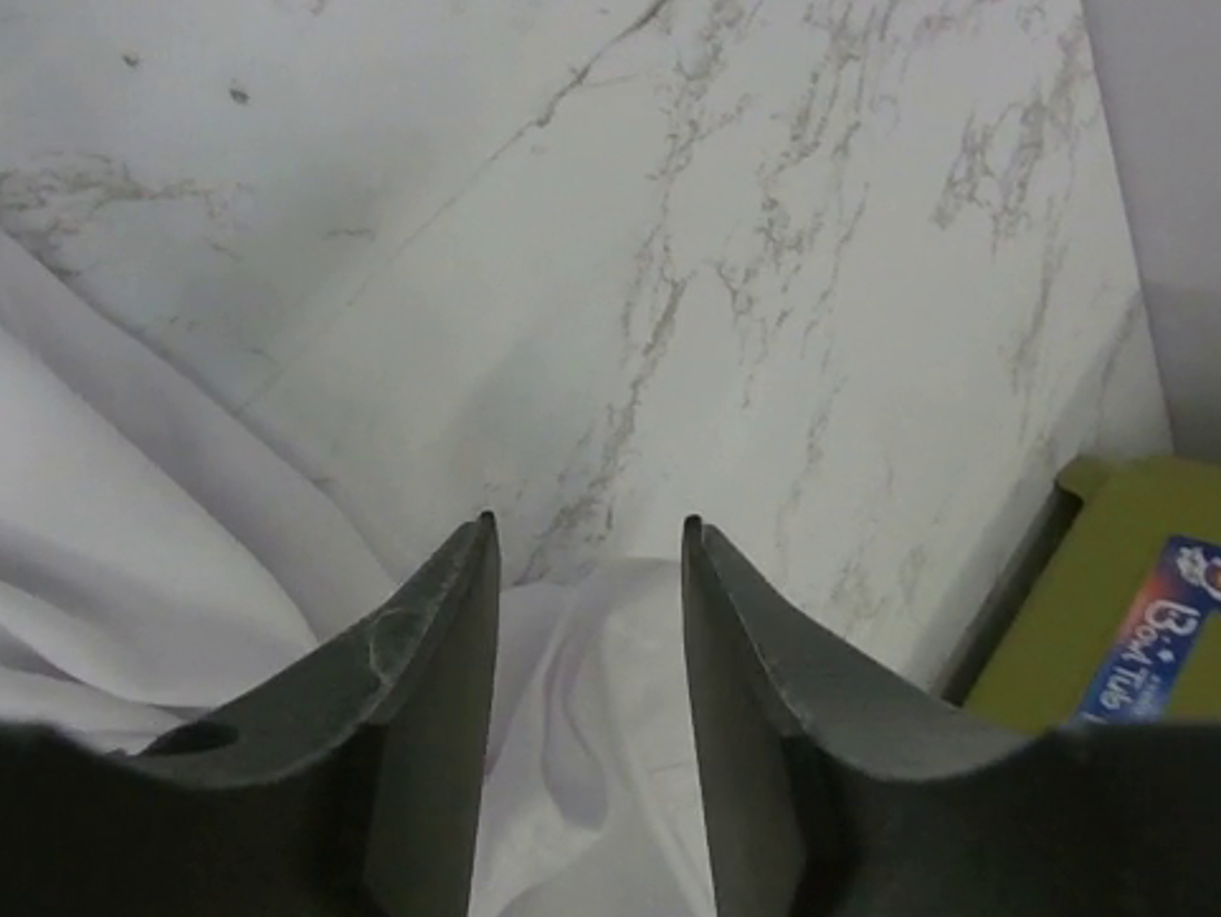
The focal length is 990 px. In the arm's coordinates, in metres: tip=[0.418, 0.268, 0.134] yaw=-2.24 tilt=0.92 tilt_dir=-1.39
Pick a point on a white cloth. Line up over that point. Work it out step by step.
White cloth: pixel (41, 533)
Spot straight below the gripper: (264, 407)
Gap right in the picture ≈ -0.055 m
Gap up in the picture ≈ -0.011 m
Picture right, in the arm's axes = (cos(yaw), sin(yaw)) = (cos(-2.24), sin(-2.24)) = (-0.620, -0.784)
Picture up, in the arm's axes = (-sin(yaw), cos(yaw)) = (0.784, -0.620)
Move = gap right · picture right + gap up · picture up = -0.055 · (-0.620, -0.784) + (-0.011) · (0.784, -0.620) = (0.025, 0.050) m
New position = tip + move = (0.418, 0.268) + (0.025, 0.050) = (0.443, 0.318) m
Distance to move = √(0.025² + 0.050²) = 0.056 m
Lined up already (within 0.02 m)? 0.056 ≥ 0.02, so no
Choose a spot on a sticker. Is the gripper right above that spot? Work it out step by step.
Sticker: pixel (1202, 578)
Spot straight below the gripper: (264, 407)
Gap right in the picture ≈ 0.373 m
Gap up in the picture ≈ -0.120 m
Picture right, in the arm's axes = (cos(yaw), sin(yaw)) = (cos(-2.24), sin(-2.24)) = (-0.620, -0.784)
Picture up, in the arm's axes = (-sin(yaw), cos(yaw)) = (0.784, -0.620)
Move = gap right · picture right + gap up · picture up = 0.373 · (-0.620, -0.784) + (-0.120) · (0.784, -0.620) = (-0.325, -0.218) m
New position = tip + move = (0.418, 0.268) + (-0.325, -0.218) = (0.093, 0.050) m
Distance to move = √((-0.325)² + (-0.218)²) = 0.391 m
Lined up (within 0.02 m)? 0.391 ≥ 0.02, so no
